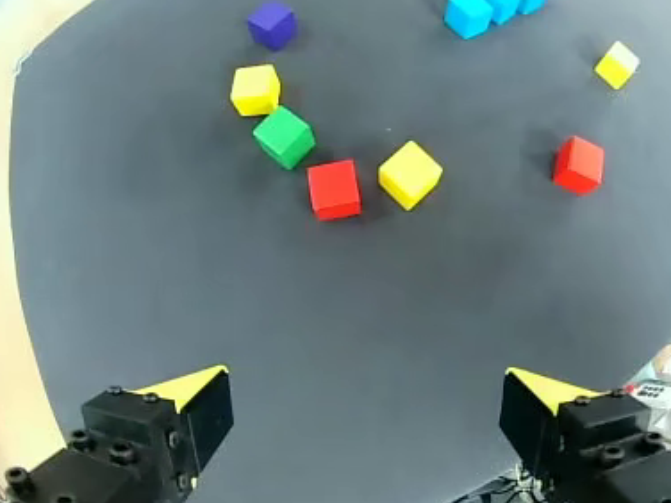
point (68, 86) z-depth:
13 inches
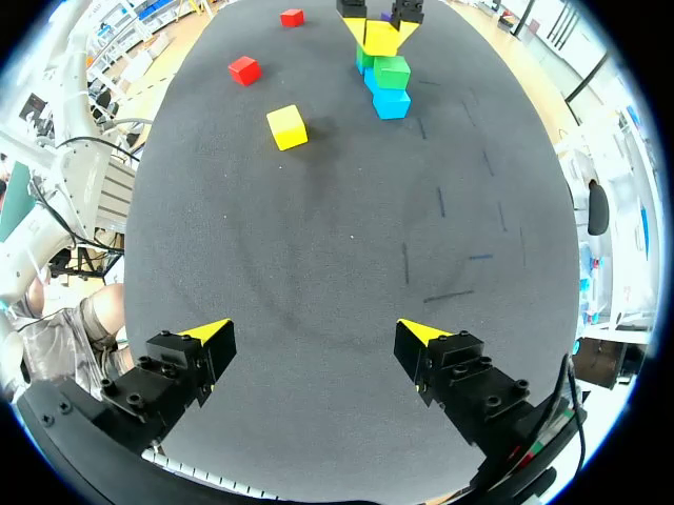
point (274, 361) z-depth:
7 inches
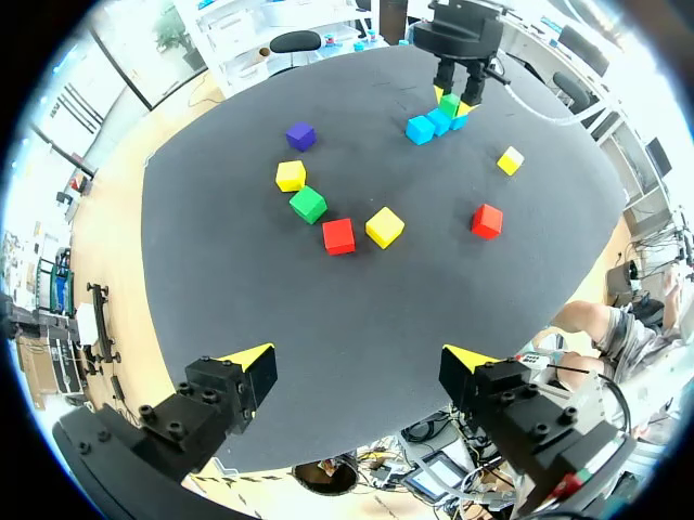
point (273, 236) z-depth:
11 inches
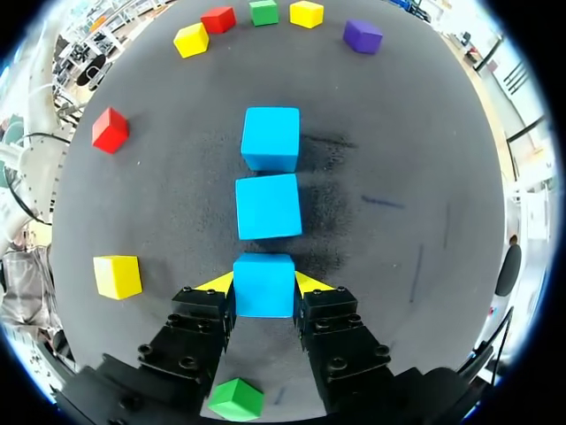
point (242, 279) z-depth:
3 inches
